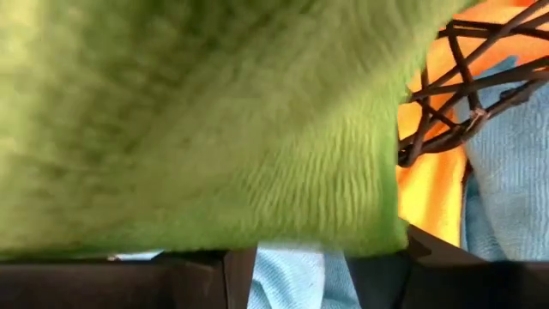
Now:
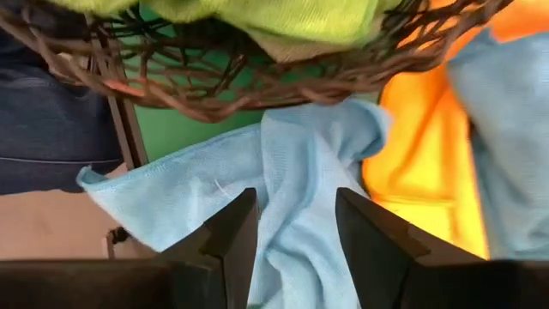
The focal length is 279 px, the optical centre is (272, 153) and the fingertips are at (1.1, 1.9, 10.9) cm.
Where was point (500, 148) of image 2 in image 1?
[491, 208]
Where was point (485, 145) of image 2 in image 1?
[478, 190]
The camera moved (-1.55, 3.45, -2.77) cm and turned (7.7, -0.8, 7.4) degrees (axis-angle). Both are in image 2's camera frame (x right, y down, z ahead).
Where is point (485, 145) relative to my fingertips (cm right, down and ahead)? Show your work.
Same point in image 1: (478, 190)
Lens distortion: small
With the camera's turn undone = (478, 190) rotated by (-7.7, 0.8, -7.4) degrees = (494, 201)
Parallax in y = 201 - 145 = 56 px
Pixels from centre = 201 - 153 = 48 px
Depth = (focal length × move down - pixels from centre × move ahead) / parallax = (279 × 3.45 - 48 × (-2.77)) / 56 = (962.55 - (-132.96)) / 56 = 1095.51 / 56 = 19.6 cm
Right of the camera = (x - centre x) × depth / focal length = (485 - 272) × 19.6 / 279 = 15.0 cm
Down from the camera = (y - centre y) × depth / focal length = (145 - 153) × 19.6 / 279 = -0.6 cm
From the fingertips = (right, down, depth) - fingertips = (15.0, -0.6, 19.6) - (1.1, 1.9, 10.9) = (13.9, -2.5, 8.7) cm
Would closing now pinch that exact spot? no
